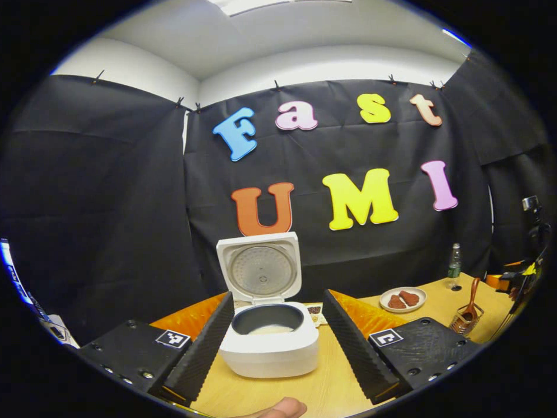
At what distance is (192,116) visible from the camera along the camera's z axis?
1080mm

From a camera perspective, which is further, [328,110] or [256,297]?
[328,110]

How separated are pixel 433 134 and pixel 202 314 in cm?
135.9

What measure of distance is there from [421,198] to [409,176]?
0.150 m

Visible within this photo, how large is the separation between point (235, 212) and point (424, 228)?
1028mm

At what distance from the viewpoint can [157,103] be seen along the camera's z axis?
2.659 ft

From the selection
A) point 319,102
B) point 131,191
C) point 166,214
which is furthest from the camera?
point 319,102

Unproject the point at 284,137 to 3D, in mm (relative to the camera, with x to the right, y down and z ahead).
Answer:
(34, -457, 989)

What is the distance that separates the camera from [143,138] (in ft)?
2.455

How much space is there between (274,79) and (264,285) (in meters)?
1.378

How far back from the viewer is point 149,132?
78.2 cm

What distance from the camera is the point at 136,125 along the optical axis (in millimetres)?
698

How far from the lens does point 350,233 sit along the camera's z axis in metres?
0.873

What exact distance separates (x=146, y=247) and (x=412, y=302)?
1186 mm

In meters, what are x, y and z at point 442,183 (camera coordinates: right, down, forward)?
(0.927, -0.169, 0.756)

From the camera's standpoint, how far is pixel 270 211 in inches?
37.89

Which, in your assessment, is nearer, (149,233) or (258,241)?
(258,241)

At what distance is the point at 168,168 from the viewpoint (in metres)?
0.895

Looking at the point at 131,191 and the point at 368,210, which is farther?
the point at 368,210

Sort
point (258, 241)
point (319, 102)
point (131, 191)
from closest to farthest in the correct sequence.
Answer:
point (258, 241)
point (131, 191)
point (319, 102)

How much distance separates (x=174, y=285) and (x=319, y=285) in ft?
2.424

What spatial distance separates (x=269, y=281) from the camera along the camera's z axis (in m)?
0.524

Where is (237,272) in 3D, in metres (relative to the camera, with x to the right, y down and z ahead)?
(-0.120, 0.210, 0.514)
